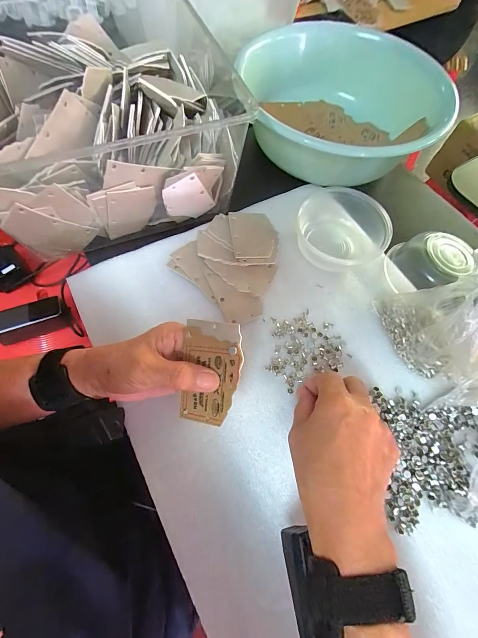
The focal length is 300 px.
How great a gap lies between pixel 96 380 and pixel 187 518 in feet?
0.481

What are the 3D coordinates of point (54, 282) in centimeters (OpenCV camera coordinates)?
(-42.1, -8.3, 67.8)

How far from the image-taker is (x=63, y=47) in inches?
14.12

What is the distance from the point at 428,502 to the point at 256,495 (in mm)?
159

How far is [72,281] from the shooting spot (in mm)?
350

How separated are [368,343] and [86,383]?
295mm

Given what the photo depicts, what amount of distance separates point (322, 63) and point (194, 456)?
609mm

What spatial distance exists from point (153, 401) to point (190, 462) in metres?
0.071

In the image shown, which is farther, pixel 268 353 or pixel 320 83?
pixel 320 83

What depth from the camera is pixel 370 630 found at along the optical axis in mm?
156

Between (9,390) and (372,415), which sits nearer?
(372,415)

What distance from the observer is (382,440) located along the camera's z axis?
0.740 feet

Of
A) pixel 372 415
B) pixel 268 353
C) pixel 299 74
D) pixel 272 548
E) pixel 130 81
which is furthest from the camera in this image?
pixel 299 74

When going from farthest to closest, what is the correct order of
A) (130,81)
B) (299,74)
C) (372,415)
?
(299,74) > (130,81) > (372,415)

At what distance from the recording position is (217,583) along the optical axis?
24.8 cm

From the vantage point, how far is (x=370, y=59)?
0.457 metres

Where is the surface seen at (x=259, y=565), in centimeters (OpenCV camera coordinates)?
(1.7, 21.0, 25.2)

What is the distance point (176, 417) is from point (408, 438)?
9.06 inches

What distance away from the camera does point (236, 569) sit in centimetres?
25.1

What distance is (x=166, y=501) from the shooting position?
27.0 cm

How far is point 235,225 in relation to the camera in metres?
0.388

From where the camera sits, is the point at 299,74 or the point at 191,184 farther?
the point at 299,74

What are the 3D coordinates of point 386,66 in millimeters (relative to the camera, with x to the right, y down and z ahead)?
(225, -385, 452)
